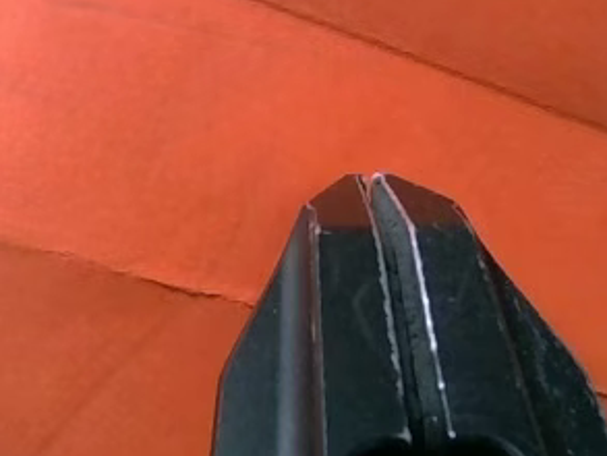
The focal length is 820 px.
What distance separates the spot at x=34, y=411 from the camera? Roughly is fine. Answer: 9 centimeters
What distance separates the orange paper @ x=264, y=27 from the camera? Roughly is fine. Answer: 11 centimeters
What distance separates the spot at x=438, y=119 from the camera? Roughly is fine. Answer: 11 centimeters
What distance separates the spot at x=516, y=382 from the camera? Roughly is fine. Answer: 6 centimeters
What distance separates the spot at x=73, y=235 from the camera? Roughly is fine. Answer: 9 centimeters
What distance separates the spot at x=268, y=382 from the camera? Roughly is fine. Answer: 7 centimeters
